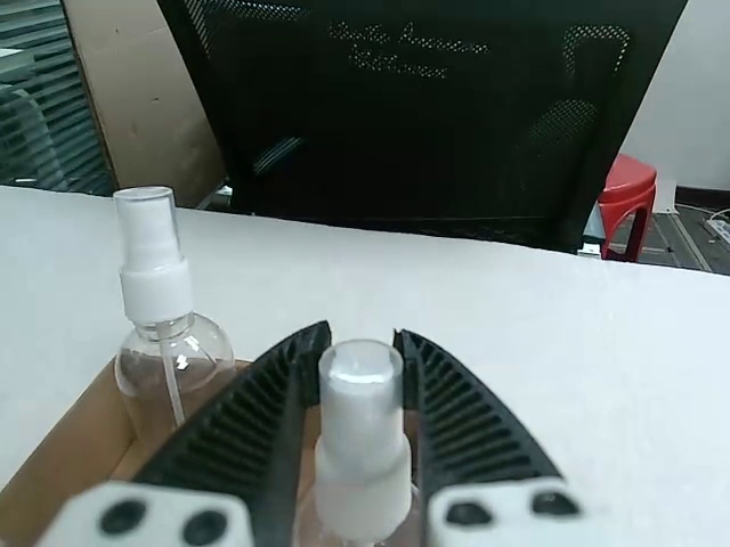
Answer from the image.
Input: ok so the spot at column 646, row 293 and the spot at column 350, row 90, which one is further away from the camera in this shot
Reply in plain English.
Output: Of the spot at column 646, row 293 and the spot at column 350, row 90, the more remote from the camera is the spot at column 350, row 90.
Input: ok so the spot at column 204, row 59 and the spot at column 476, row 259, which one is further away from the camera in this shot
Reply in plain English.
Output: Of the spot at column 204, row 59 and the spot at column 476, row 259, the more remote from the camera is the spot at column 204, row 59.
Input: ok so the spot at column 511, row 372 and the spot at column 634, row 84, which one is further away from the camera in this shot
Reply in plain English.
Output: Of the spot at column 511, row 372 and the spot at column 634, row 84, the more remote from the camera is the spot at column 634, row 84.
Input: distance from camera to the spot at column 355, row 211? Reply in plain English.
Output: Measured from the camera, the spot at column 355, row 211 is 61.1 cm away.
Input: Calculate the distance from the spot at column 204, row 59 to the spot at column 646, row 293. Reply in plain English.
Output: The distance from the spot at column 204, row 59 to the spot at column 646, row 293 is 45.3 cm.
